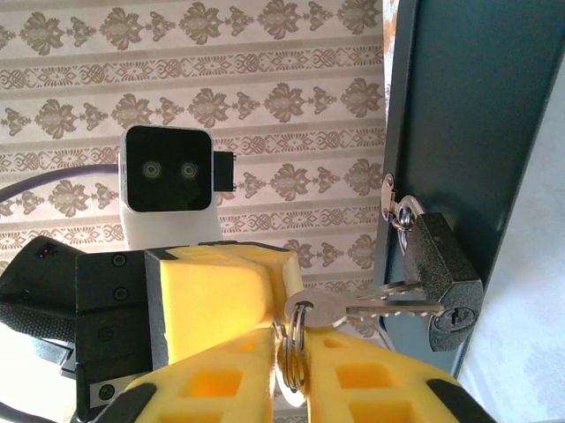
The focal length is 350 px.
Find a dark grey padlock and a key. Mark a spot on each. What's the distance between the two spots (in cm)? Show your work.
Dark grey padlock: pixel (436, 262), depth ≈ 9.3 cm
Key: pixel (328, 307), depth ≈ 10.1 cm
Gap in the image plane ≈ 3.2 cm
Depth gap = 10.1 - 9.3 = 0.8 cm
Total distance = sqrt(gap in the image plane^2 + depth gap^2) = sqrt(3.2^2 + 0.8^2) = 3.3 cm
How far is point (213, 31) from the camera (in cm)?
58.9
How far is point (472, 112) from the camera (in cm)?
9.1
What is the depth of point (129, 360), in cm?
14.4
